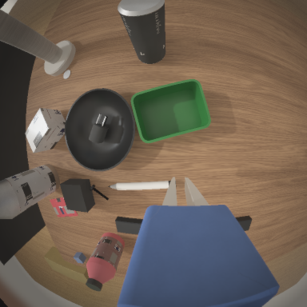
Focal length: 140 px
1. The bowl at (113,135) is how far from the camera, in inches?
Approx. 10 in
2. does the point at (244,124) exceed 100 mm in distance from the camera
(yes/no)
Yes
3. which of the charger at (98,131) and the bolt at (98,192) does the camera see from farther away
The bolt
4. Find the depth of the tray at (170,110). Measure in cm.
Approx. 23 cm
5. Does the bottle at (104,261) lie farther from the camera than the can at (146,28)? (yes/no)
Yes
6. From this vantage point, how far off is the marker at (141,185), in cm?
Approx. 24 cm
